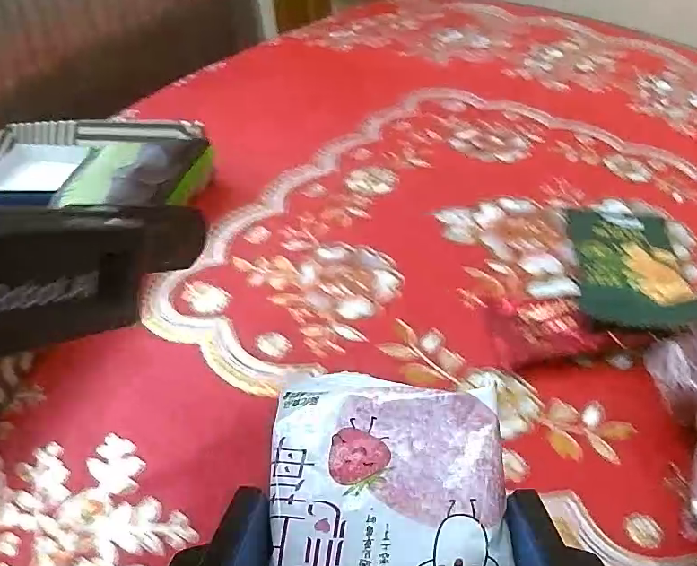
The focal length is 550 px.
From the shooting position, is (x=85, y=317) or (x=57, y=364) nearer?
(x=85, y=317)

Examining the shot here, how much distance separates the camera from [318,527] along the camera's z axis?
0.339ft

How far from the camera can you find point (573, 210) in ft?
0.87

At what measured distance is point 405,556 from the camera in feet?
0.32

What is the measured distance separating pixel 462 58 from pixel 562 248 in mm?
271

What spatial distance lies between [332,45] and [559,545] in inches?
19.86

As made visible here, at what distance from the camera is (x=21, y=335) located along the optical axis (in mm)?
71

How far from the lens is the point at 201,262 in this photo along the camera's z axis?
264mm

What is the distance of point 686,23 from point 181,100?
0.53 meters

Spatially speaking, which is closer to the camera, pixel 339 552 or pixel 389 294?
pixel 339 552

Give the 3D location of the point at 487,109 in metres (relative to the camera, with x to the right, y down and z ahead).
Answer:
(0.094, -0.123, 0.364)

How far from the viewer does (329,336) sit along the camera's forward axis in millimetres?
218

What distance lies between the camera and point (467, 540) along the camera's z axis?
0.10 metres

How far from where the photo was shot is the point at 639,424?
17.3 centimetres

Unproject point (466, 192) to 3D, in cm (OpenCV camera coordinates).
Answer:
(6.2, -4.9, 28.6)

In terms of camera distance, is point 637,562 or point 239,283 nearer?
point 637,562

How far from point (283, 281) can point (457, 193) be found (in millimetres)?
105

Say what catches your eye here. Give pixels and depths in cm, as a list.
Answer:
- box (33,167): 38.4 cm
- snack packet (392,494): 10.5 cm
